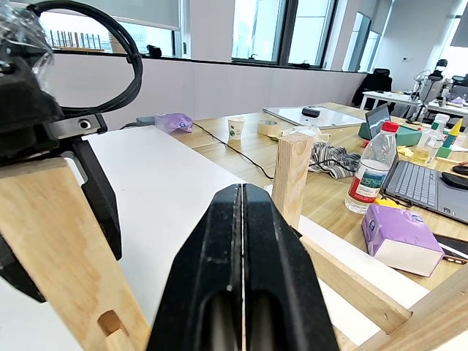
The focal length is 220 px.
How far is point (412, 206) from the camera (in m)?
0.513
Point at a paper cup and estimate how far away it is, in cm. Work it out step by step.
Pixel: (235, 122)
Endpoints: (236, 117), (236, 139)
Apparent span = 139 - 117 = 22 px
Physical span: about 7.9 cm
Depth = focal length * physical span / apparent span = 220 * 7.9 / 22 = 79.0 cm
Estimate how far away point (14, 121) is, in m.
0.075
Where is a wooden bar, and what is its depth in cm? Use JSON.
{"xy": [293, 183], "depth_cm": 17.1}
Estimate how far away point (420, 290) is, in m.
0.316
